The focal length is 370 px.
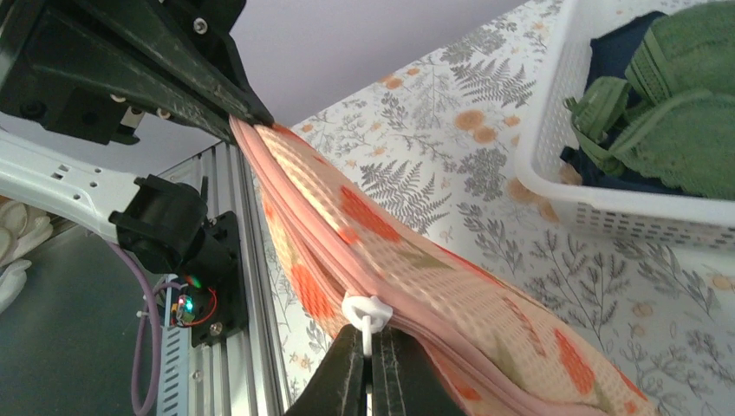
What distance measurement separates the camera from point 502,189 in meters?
0.422

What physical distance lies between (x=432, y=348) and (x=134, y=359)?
49.2 cm

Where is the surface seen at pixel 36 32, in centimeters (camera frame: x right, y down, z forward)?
(-11.1, -6.0, 12.4)

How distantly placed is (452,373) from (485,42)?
2.107ft

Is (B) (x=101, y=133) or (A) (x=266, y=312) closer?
(B) (x=101, y=133)

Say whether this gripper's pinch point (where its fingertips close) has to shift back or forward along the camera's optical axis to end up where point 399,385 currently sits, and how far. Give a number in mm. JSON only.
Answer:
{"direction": "back", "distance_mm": 33}

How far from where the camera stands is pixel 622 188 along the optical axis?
0.920ft

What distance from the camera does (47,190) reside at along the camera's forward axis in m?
0.350

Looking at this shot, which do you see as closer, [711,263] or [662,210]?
[662,210]

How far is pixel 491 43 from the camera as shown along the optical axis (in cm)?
60.1

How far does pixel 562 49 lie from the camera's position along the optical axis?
0.378 metres

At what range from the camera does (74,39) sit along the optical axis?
0.123 meters

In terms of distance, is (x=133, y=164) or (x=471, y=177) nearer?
(x=471, y=177)

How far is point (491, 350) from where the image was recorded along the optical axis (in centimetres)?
8.1

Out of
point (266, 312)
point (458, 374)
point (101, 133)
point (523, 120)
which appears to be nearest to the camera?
point (458, 374)

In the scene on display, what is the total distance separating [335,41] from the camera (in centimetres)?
64.0

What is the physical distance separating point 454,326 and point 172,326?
47.9 centimetres

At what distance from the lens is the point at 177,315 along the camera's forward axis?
0.435 meters

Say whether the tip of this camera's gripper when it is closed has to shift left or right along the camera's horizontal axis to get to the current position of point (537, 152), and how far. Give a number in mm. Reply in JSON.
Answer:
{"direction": "right", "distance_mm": 142}

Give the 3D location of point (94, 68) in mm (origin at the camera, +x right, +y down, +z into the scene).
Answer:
(-92, -48, 124)

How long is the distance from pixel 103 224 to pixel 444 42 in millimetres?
629

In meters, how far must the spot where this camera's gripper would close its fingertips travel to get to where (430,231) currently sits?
0.333

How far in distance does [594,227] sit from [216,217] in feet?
1.597

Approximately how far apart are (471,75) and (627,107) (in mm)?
256

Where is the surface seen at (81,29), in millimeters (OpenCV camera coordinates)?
(-96, -61, 123)

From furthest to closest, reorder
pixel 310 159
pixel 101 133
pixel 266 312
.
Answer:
pixel 266 312
pixel 101 133
pixel 310 159

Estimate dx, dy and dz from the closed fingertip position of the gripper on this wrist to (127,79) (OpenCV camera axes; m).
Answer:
(-0.083, -0.078, 0.028)
